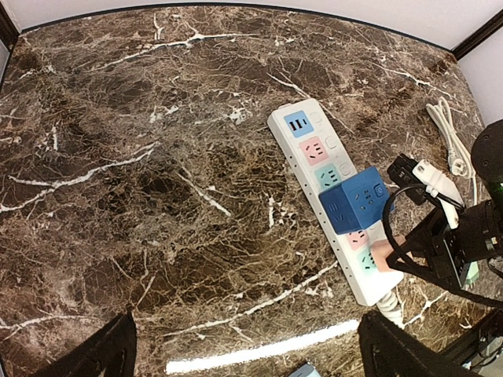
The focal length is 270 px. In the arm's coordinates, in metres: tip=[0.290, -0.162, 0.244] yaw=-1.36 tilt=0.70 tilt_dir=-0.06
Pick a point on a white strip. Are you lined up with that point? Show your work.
White strip: pixel (301, 342)
Where the gripper would land if lowered vertically: (207, 281)
Offset right in the picture ≈ 0.123 m
Offset up in the picture ≈ -0.091 m
Picture right, in the arm's axes = (cos(yaw), sin(yaw)) = (cos(-1.36), sin(-1.36)) = (0.209, -0.978)
Picture up, in the arm's axes = (-sin(yaw), cos(yaw)) = (0.978, 0.209)
Move = offset right × picture right + offset up × picture up = 0.123 × (0.209, -0.978) + (-0.091) × (0.978, 0.209) = (-0.063, -0.139) m
Target = tip + move = (0.290, -0.162) + (-0.063, -0.139) = (0.227, -0.301) m
Length of the move = √((-0.063)² + (-0.139)²) = 0.153 m
Lined up (within 0.02 m)? 0.153 ≥ 0.02, so no
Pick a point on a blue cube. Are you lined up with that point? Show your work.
Blue cube: pixel (354, 204)
Where the gripper would land if lowered vertically: (207, 281)
Offset right in the picture ≈ 0.149 m
Offset up in the picture ≈ 0.081 m
Picture right, in the arm's axes = (cos(yaw), sin(yaw)) = (cos(-1.36), sin(-1.36)) = (0.209, -0.978)
Picture up, in the arm's axes = (-sin(yaw), cos(yaw)) = (0.978, 0.209)
Move = offset right × picture right + offset up × picture up = 0.149 × (0.209, -0.978) + 0.081 × (0.978, 0.209) = (0.110, -0.129) m
Target = tip + move = (0.290, -0.162) + (0.110, -0.129) = (0.400, -0.291) m
Length of the move = √(0.110² + (-0.129)²) = 0.170 m
Lined up (within 0.02 m)? 0.170 ≥ 0.02, so no
